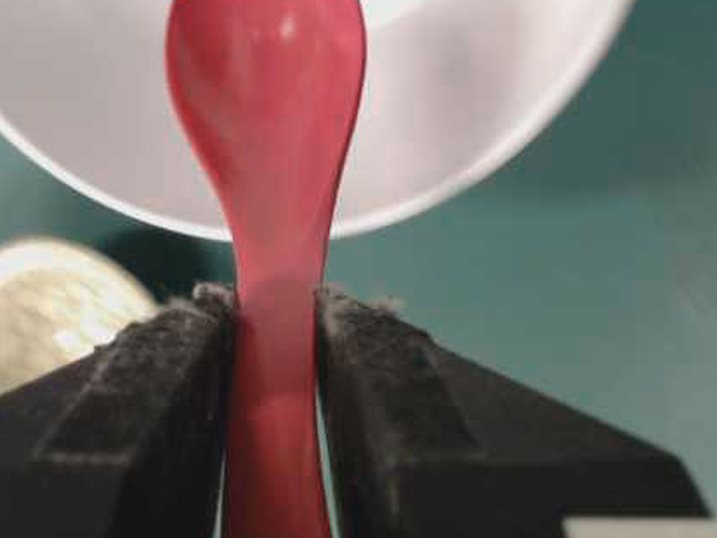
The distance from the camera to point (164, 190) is 237 millimetres.
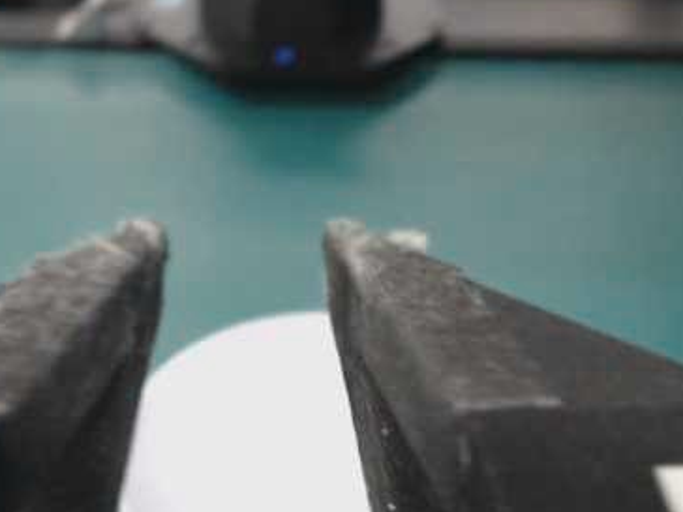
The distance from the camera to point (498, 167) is 720 millimetres.
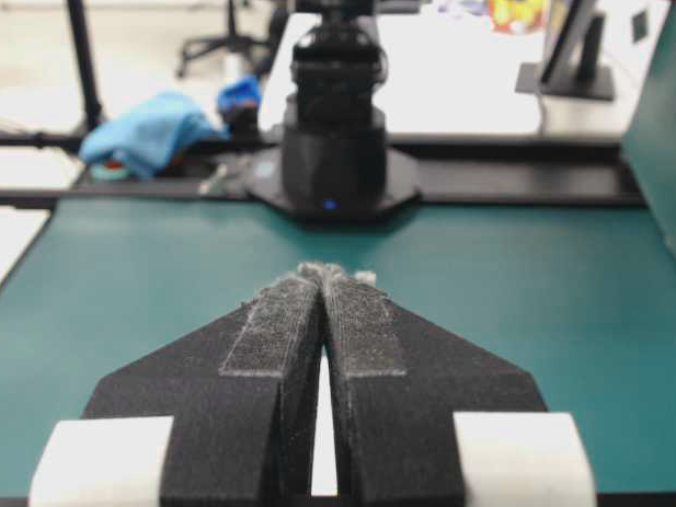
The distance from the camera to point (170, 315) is 642 millimetres.
